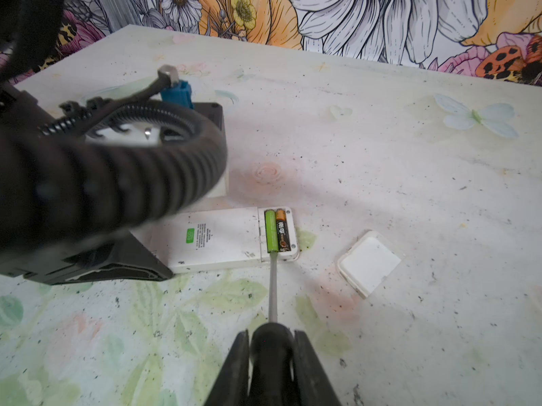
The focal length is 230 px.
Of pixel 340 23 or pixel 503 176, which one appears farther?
pixel 340 23

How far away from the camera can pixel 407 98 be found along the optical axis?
0.355 metres

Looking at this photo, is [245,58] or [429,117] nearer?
[429,117]

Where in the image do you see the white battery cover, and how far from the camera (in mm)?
(369, 264), 201 mm

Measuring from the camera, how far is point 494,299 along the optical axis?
0.183m

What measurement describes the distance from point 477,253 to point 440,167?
0.341 feet

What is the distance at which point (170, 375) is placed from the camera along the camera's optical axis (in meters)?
0.161

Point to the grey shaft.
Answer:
(272, 288)

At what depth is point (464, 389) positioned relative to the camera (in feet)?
0.490

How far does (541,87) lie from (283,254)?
18.85 inches

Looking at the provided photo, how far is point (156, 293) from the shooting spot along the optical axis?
0.641 ft

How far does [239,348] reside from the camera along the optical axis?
0.070 metres

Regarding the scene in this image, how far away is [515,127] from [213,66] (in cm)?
47.8

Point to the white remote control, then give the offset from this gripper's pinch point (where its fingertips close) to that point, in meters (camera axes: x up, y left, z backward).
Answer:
(220, 239), offset (0.022, 0.047, -0.122)

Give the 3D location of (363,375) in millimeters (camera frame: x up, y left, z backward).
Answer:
(-115, -66, -156)

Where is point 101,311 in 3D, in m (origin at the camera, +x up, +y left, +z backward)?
(-0.087, 0.144, -0.189)

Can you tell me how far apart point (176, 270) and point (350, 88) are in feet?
1.186

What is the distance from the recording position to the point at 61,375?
16.3 cm

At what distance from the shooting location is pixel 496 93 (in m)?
0.355

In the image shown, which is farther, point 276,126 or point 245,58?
point 245,58
